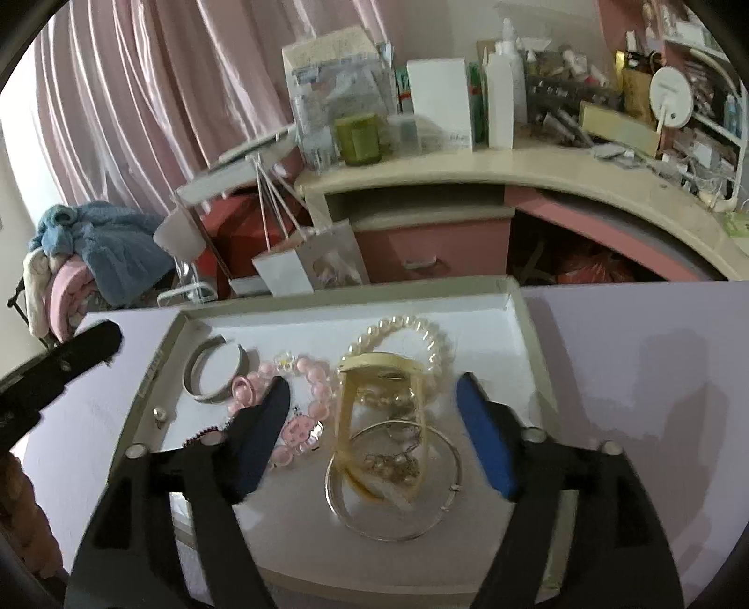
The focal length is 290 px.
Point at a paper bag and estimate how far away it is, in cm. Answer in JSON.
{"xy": [304, 267], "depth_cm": 48.0}
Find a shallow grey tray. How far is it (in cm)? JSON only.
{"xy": [529, 337], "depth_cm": 15.6}
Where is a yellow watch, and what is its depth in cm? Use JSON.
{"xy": [382, 370], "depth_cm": 15.2}
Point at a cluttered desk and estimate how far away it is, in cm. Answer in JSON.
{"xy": [468, 174], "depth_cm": 41.5}
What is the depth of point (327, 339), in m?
0.209
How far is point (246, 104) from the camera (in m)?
0.615
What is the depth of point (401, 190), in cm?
55.5
